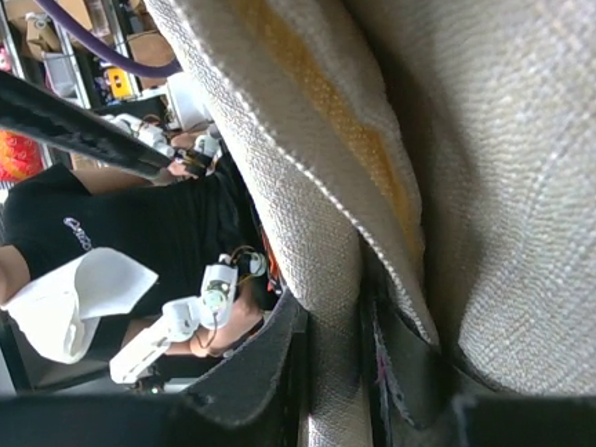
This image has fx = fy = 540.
what is distance of the spot at pixel 131,11 to the camera It's 3211 mm away.
Given 300 mm, is the spot at pixel 318,210 nearer the camera than that? Yes.
Can you tell how far the spot at pixel 381,313 is from the camera? Maybe 117 mm.
The spot at pixel 367,88 — depth? I'd say 101 mm.
What's the camera's distance to the spot at pixel 231,24? Close to 88 mm.
Between the spot at pixel 231,24 and the spot at pixel 277,366, how far is it? Looks like 57 mm.
Work out how far the spot at pixel 277,366 is from the camera's viewpoint. Looks like 91 mm.
